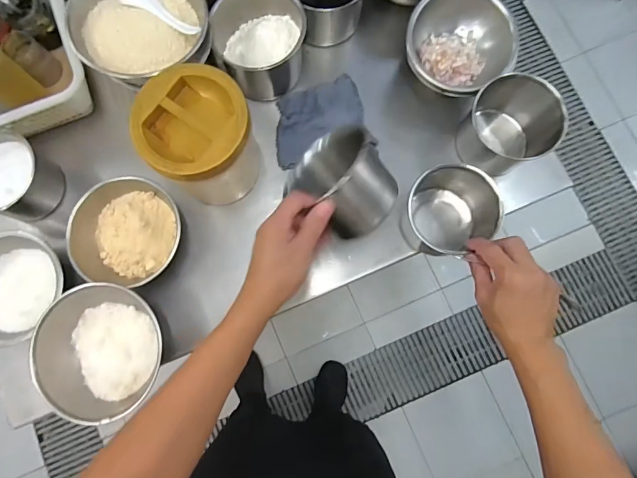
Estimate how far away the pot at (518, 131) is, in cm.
56.7
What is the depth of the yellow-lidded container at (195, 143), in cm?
54.9
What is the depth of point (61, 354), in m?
0.513
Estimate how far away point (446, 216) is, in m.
0.495
